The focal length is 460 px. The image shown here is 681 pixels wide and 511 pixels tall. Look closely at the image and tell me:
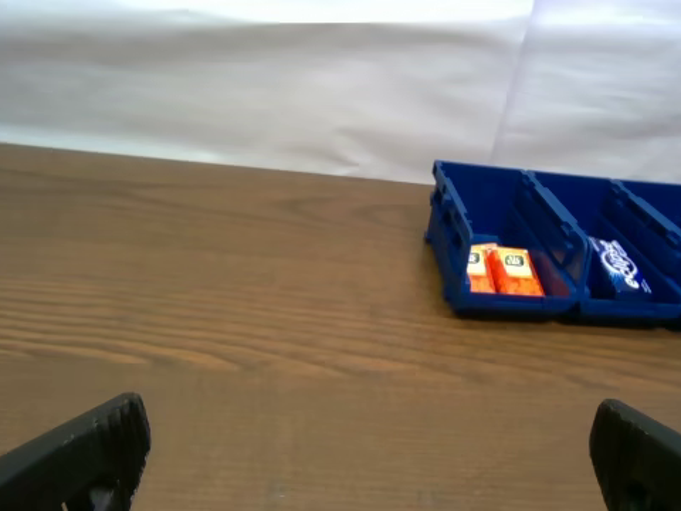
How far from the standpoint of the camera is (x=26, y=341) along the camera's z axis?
0.327 meters

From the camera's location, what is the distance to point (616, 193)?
460 millimetres

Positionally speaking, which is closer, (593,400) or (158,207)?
(593,400)

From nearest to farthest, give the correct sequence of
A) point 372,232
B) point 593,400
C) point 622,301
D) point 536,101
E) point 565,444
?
point 565,444
point 593,400
point 622,301
point 372,232
point 536,101

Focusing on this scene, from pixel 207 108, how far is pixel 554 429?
508 millimetres

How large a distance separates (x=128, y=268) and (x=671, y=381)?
0.454 m

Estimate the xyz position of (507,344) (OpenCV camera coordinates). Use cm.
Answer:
(13.5, 7.2, 36.6)

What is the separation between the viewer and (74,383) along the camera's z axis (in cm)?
30.1

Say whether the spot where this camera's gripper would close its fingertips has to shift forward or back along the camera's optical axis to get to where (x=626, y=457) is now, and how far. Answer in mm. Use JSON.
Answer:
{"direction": "back", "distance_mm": 19}

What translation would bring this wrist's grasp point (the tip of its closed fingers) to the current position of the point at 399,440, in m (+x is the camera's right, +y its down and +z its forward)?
(0.032, 0.079, 0.187)

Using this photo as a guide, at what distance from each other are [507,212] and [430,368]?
0.746 ft

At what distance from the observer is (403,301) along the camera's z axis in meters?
0.402

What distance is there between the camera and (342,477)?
26.1cm

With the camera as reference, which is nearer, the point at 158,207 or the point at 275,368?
the point at 275,368

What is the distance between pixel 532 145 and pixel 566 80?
0.085m

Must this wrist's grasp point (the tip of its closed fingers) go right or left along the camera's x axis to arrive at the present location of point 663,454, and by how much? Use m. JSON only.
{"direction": "right", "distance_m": 0.047}

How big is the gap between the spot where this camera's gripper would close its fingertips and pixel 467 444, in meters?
0.219

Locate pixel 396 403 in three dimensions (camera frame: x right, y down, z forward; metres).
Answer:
(0.038, 0.100, 0.307)

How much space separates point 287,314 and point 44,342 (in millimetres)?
171

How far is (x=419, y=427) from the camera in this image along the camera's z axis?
293 millimetres

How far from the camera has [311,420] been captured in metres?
0.291

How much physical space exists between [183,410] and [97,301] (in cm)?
13.7

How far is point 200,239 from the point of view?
457 millimetres

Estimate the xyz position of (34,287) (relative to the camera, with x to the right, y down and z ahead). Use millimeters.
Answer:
(-245, 26, 377)

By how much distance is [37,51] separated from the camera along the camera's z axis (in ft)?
1.802

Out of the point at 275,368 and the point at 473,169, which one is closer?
the point at 275,368

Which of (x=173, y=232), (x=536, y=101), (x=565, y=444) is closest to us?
(x=565, y=444)
